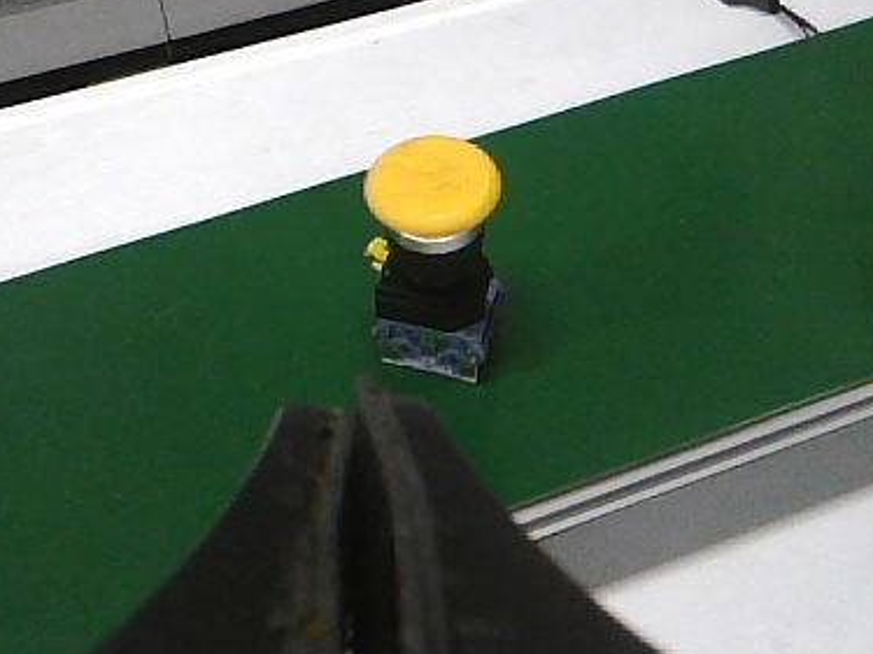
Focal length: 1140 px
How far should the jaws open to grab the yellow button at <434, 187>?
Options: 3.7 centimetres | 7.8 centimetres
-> 3.7 centimetres
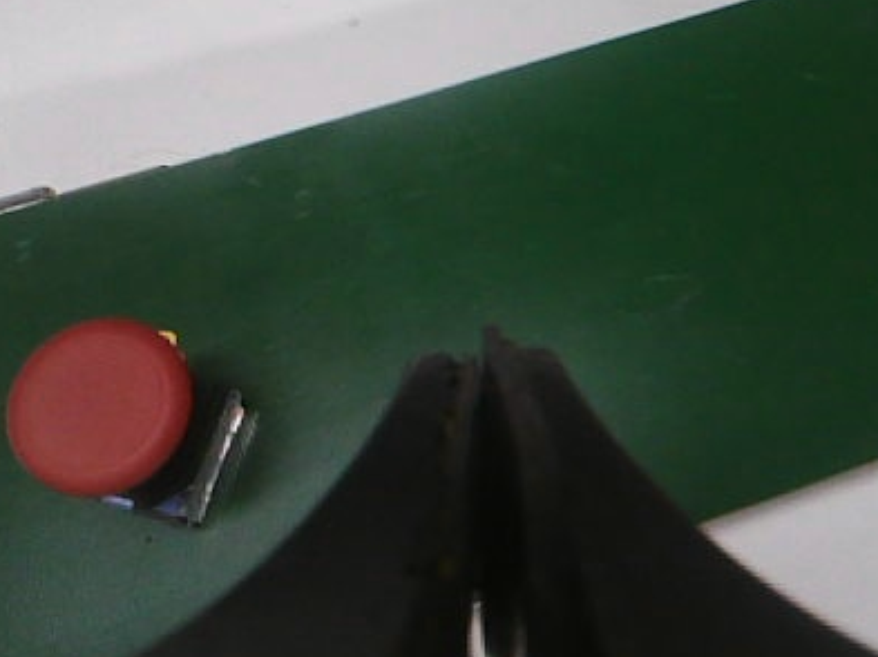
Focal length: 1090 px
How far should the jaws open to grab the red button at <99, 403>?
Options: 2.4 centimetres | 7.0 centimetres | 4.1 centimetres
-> 4.1 centimetres
